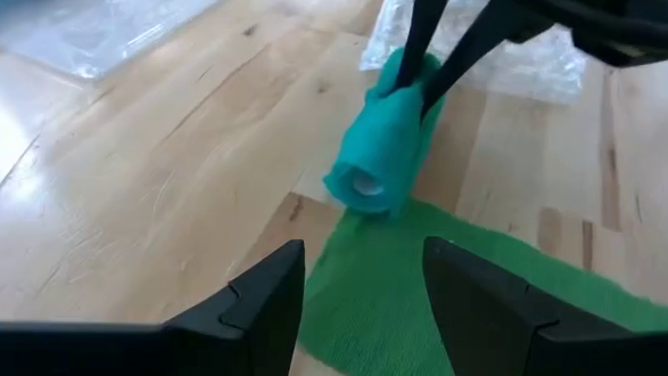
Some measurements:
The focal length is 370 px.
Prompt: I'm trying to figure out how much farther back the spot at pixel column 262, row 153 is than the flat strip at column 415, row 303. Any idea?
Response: 0.056 m.

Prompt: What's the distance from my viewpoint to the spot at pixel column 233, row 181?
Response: 0.209 m.

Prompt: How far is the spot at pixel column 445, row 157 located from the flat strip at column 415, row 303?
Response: 0.101 m.

